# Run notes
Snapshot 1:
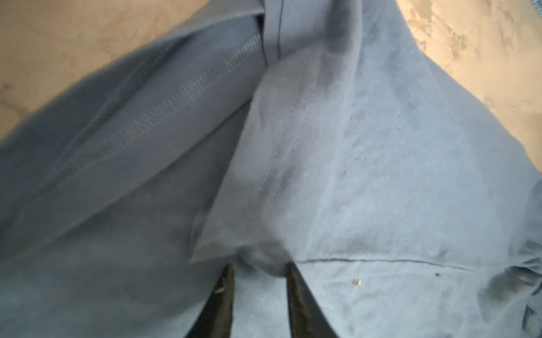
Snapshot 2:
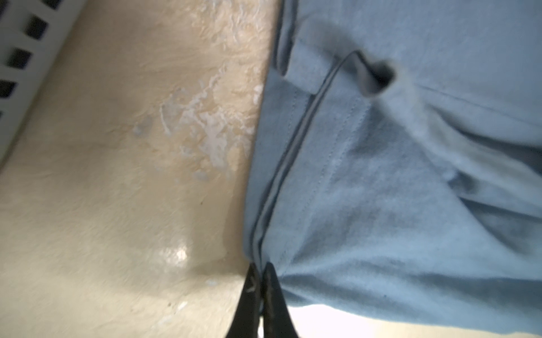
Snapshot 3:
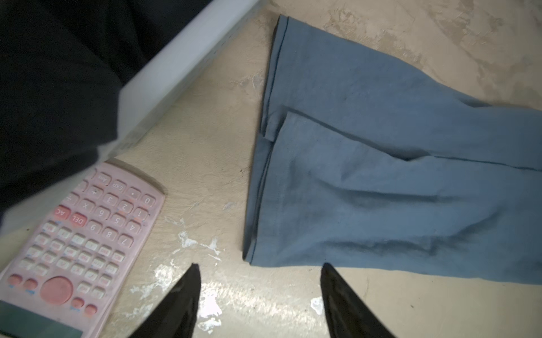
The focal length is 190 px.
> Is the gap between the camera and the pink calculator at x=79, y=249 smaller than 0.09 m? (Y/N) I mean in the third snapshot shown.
N
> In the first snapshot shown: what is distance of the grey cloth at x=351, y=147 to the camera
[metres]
Roughly 0.114 m.
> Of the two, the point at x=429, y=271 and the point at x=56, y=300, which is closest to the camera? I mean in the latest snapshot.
Should be the point at x=56, y=300.
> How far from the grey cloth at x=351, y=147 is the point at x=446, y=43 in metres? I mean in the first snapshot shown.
It's about 0.152 m.
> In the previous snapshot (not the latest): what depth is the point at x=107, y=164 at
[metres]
About 0.088 m from the camera.
